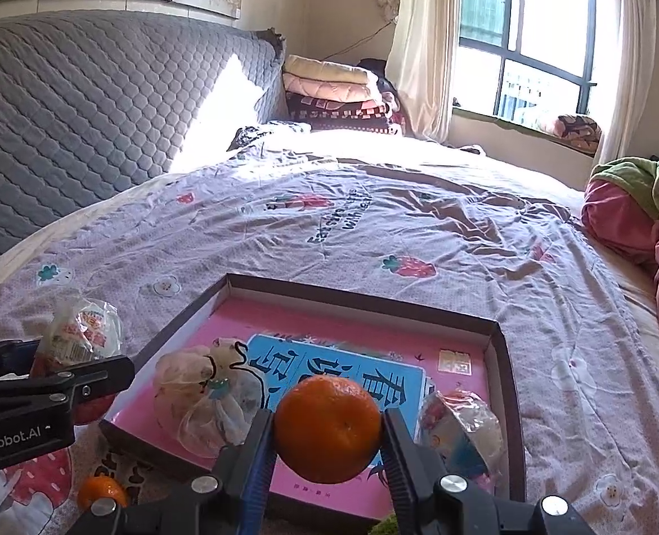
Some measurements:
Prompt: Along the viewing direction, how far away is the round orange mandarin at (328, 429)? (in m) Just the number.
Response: 0.101

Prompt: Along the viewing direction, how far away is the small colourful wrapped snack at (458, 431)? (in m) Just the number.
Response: 0.178

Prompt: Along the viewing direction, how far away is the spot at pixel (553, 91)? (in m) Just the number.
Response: 2.564

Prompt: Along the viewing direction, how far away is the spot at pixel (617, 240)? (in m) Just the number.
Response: 0.640

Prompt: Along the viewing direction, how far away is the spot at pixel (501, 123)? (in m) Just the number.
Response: 2.353

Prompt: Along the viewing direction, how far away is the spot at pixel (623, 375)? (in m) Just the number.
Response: 0.284

